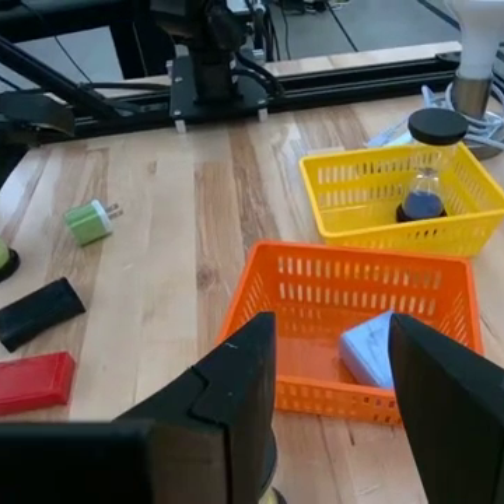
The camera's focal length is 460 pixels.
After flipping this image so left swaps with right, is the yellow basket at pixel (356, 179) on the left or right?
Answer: left
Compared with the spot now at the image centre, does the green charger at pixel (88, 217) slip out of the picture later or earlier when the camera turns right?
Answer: earlier
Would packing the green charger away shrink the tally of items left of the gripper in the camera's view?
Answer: yes
